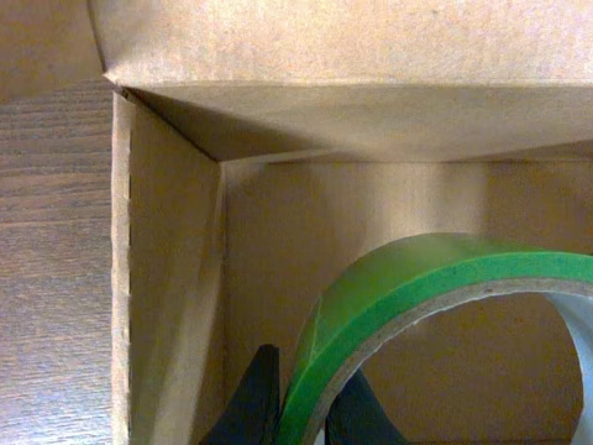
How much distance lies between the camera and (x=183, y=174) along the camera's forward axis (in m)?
0.125

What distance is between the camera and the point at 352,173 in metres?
0.183

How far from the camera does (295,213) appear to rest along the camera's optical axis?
0.184m

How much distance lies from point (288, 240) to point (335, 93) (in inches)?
4.10

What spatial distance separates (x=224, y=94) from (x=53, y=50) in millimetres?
32

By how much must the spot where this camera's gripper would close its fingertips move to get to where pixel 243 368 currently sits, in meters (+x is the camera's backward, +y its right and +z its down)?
(-0.091, -0.026, 0.034)

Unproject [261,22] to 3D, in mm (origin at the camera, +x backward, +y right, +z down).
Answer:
(-78, -7, -39)

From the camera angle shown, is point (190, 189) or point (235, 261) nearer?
point (190, 189)

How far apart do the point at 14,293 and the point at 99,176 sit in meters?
0.068

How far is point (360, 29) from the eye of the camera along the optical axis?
3.08 inches

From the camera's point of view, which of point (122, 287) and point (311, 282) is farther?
point (311, 282)

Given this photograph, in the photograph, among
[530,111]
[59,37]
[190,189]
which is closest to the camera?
[59,37]

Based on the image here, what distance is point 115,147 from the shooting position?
3.39 inches

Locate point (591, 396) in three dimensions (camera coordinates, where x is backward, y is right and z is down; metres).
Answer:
(-0.113, 0.086, 0.051)

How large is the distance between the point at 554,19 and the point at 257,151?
103mm

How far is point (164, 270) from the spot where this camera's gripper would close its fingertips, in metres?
0.045

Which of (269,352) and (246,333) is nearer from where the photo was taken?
(269,352)

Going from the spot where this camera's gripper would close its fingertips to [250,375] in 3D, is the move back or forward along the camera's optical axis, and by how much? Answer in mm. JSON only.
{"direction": "back", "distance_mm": 18}

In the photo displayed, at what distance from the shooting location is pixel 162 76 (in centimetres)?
8.2

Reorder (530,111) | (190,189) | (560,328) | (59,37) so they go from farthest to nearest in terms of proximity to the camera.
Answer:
(560,328) > (190,189) > (530,111) > (59,37)

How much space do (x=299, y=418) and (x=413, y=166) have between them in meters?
0.140

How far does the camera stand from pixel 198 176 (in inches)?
5.56

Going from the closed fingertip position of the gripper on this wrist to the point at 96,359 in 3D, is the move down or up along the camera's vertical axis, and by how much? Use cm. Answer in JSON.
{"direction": "down", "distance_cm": 3.0}

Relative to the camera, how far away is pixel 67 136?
189 millimetres

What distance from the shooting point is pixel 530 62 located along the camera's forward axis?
81mm

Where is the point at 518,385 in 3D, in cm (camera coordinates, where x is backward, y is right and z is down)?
(-18.1, 10.3, 7.5)

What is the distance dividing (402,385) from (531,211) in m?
0.100
